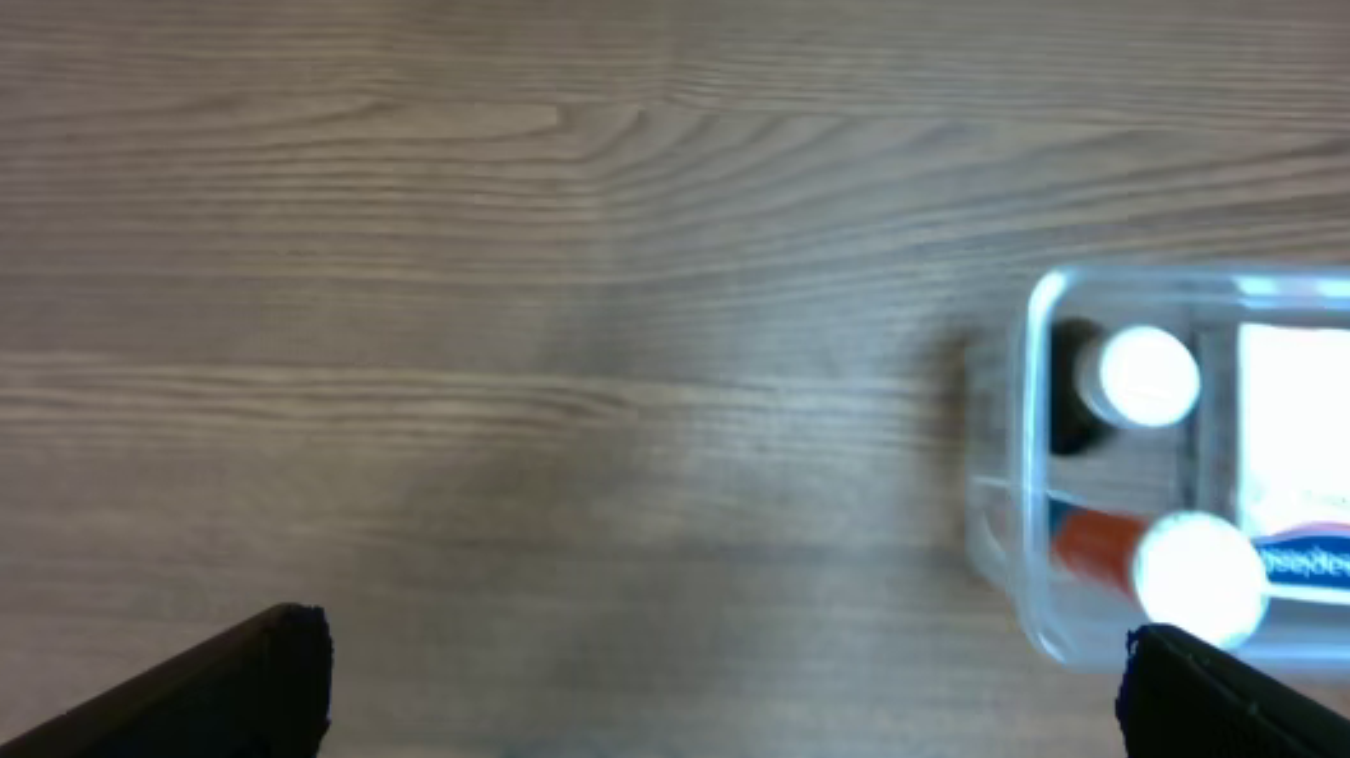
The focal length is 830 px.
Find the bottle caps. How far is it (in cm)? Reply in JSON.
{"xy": [1152, 376], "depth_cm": 25.2}
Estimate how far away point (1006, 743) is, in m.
0.354
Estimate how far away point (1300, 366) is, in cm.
32.6
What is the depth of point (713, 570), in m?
0.358
